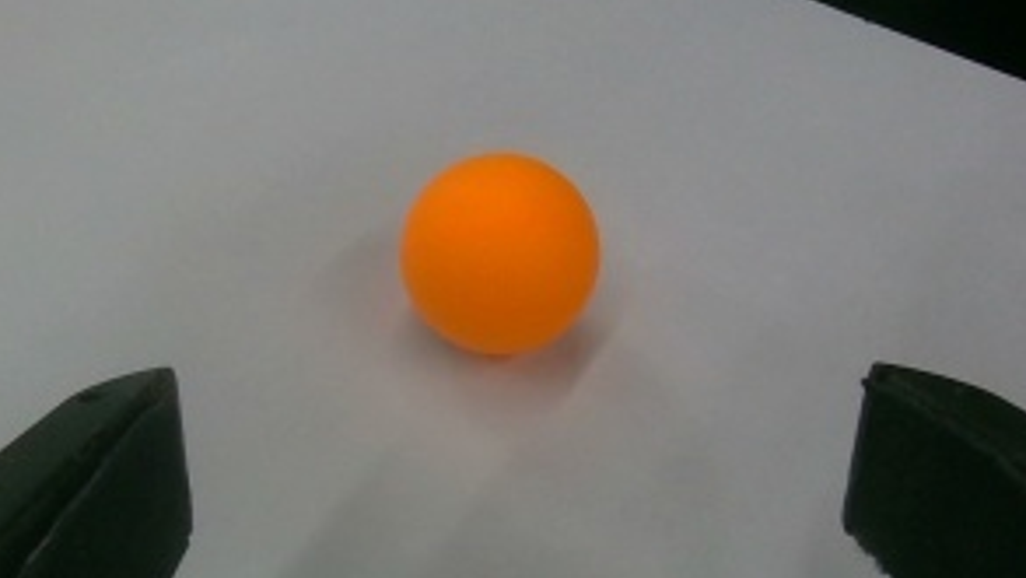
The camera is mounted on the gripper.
<question>Not the length, the width: how wide is the orange ball at pixel 498,243 in mm?</question>
<answer>37</answer>
<question>Along the viewing direction, how far away is the orange ball at pixel 498,243 in mm?</question>
<answer>136</answer>
